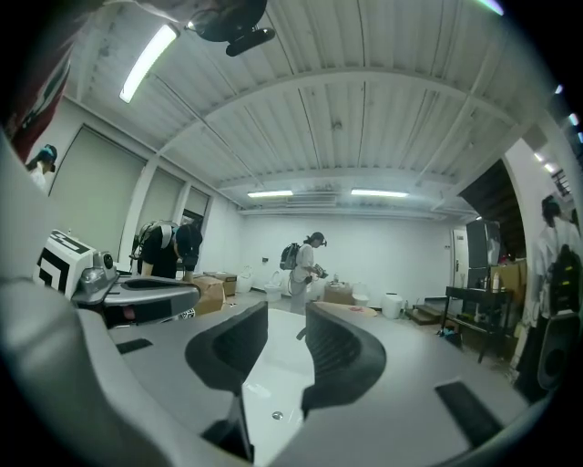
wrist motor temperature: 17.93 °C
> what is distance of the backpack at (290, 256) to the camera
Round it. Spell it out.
two hundred six centimetres
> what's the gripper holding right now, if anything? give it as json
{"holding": null}
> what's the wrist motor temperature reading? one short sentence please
the wrist motor is at 17.93 °C.
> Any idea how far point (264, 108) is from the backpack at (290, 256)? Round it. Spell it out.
two hundred seven centimetres
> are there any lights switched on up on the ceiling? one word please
yes
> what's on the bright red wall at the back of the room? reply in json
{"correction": "the back wall is white, not bright red"}
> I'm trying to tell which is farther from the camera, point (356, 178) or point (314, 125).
point (356, 178)
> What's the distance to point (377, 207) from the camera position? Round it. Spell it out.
three hundred eighteen centimetres
